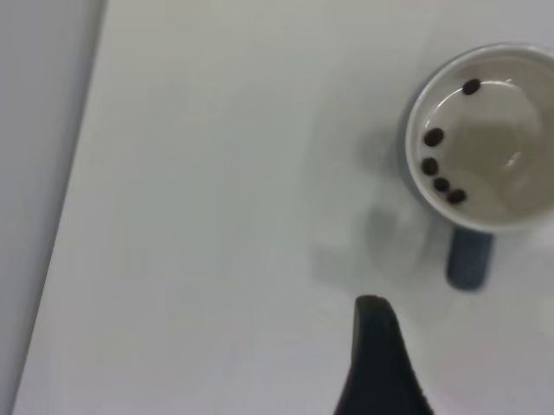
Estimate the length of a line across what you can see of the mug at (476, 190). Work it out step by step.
Real size ≈ 13.0 cm
Edges: (476, 48), (476, 288)
Size in pixels = 288 − 48 = 240 px
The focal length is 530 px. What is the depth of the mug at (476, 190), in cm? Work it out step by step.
Distance = focal length × real size ÷ size in pixels = 530 × 13.0 ÷ 240 = 28.7 cm
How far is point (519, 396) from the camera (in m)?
0.331
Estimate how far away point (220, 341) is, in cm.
38.1
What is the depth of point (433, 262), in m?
0.335
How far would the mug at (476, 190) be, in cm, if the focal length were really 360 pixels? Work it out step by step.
Distance = focal length × real size ÷ size in pixels = 360 × 13.0 ÷ 240 = 19.5 cm
